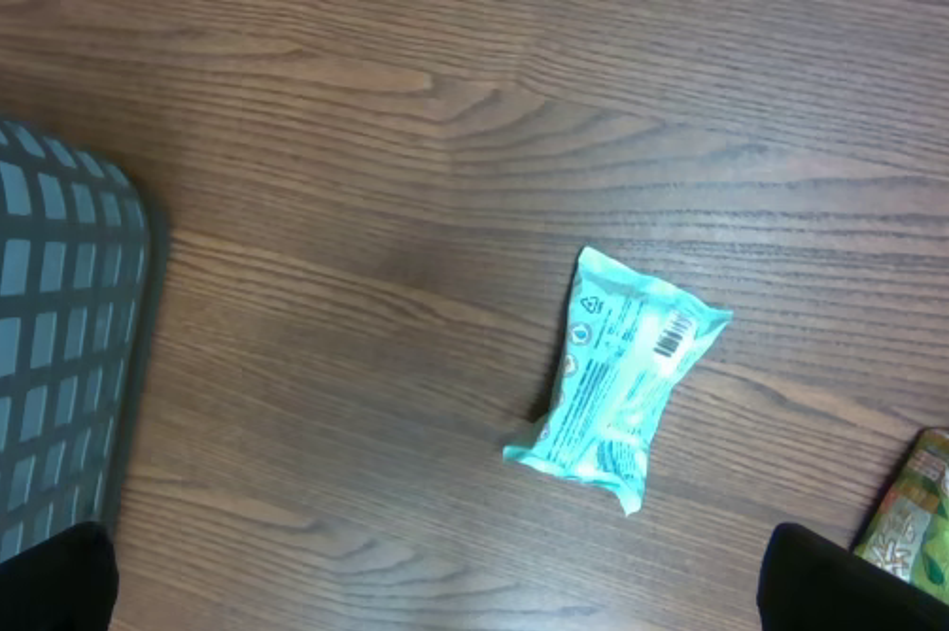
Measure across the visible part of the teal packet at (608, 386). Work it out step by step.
True span ≈ 12.1 cm
Opposite edges: (566, 479), (658, 280)
Span in pixels = √((658 − 566)² + (479 − 280)²) = 219 px
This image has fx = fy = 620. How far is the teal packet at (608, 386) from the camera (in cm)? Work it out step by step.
Distance from the camera = focal length × true span ÷ span in pixels = 620 × 12.1 ÷ 219 = 34.3 cm
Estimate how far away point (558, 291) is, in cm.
35.6
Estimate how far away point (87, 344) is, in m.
0.32
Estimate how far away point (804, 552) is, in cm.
8.1
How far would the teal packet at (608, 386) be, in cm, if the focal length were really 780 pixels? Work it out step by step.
Distance from the camera = focal length × true span ÷ span in pixels = 780 × 12.1 ÷ 219 = 43.1 cm
